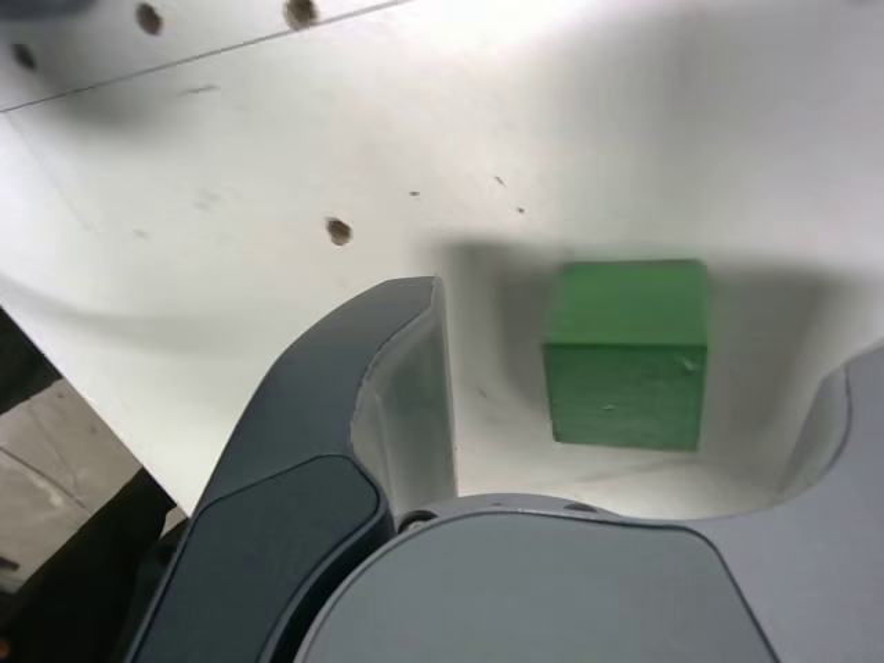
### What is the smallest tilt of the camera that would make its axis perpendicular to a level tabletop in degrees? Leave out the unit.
44

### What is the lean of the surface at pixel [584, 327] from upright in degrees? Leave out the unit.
0

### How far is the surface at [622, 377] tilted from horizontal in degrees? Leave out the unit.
2

